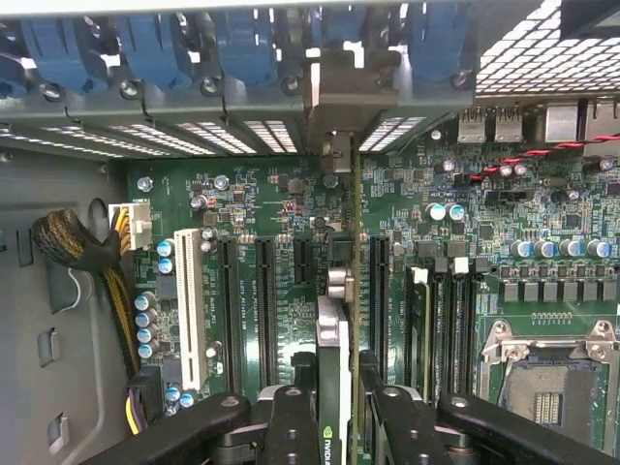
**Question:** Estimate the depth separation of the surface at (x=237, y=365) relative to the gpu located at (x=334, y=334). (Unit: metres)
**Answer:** 0.079

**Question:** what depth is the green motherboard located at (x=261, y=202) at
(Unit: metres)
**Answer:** 0.207

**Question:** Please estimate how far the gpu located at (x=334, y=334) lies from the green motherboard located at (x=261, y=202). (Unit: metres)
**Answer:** 0.096

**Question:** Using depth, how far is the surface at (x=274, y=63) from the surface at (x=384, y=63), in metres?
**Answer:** 0.026

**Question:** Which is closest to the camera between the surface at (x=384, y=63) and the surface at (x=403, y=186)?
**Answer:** surface at (x=384, y=63)

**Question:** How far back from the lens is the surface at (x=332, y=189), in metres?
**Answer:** 0.206

